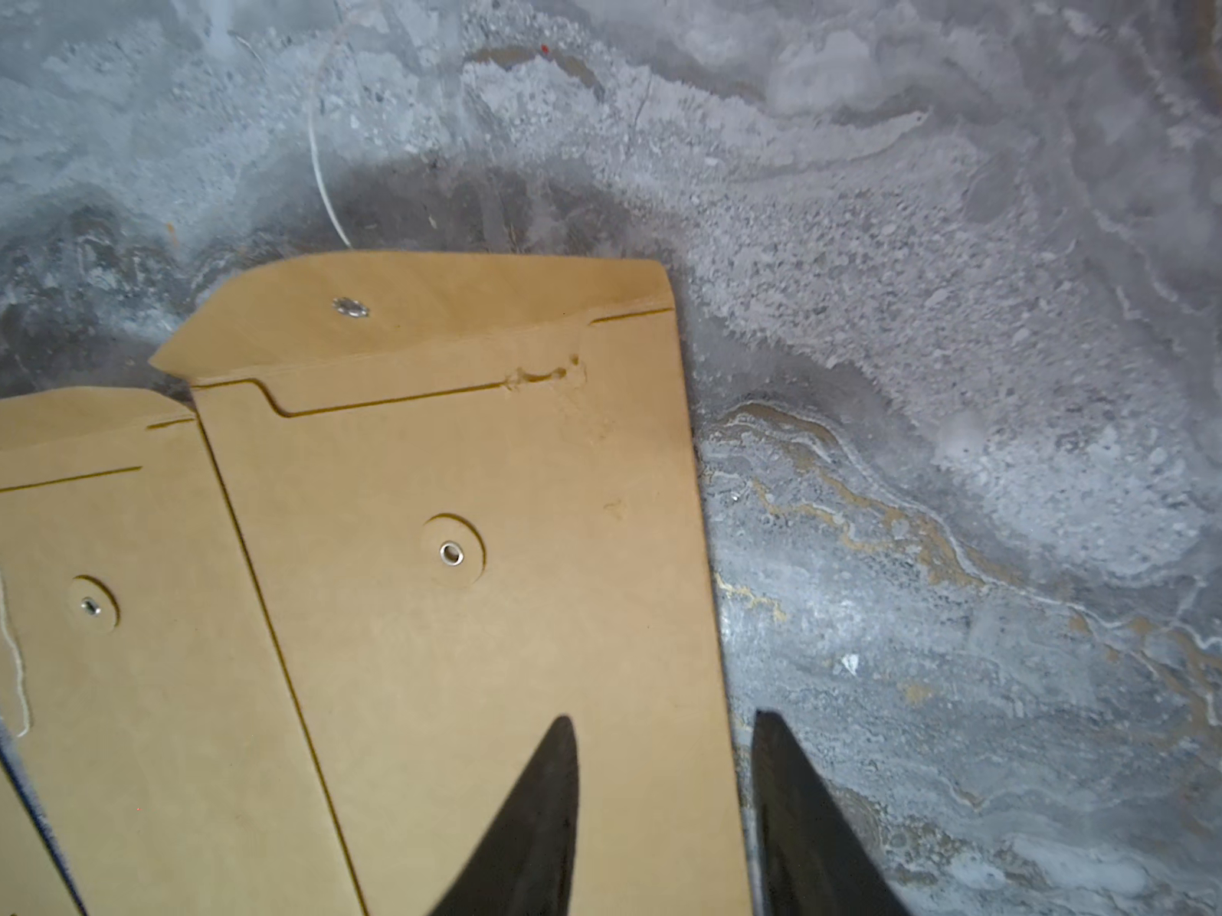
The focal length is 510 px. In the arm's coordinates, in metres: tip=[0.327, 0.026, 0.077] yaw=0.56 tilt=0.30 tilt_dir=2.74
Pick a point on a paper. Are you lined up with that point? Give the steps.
Paper: pixel (463, 410)
Going straight down, the gripper lands at: (712, 582)
Error right in the image ≈ -0.079 m
Error up in the image ≈ 0.047 m
Image right, in the arm's axes = (cos(yaw), sin(yaw)) = (cos(0.56), sin(0.56)) = (0.847, 0.531)
Image up, in the arm's axes = (-sin(yaw), cos(yaw)) = (-0.531, 0.847)
Move = error right × image right + error up × image up = -0.079 × (0.847, 0.531) + 0.047 × (-0.531, 0.847) = (-0.092, -0.002) m
Target = tip + move = (0.327, 0.026) + (-0.092, -0.002) = (0.235, 0.024) m
Length of the move = √((-0.092)² + (-0.002)²) = 0.092 m
Lined up (within 0.02 m)? 0.092 ≥ 0.02, so no
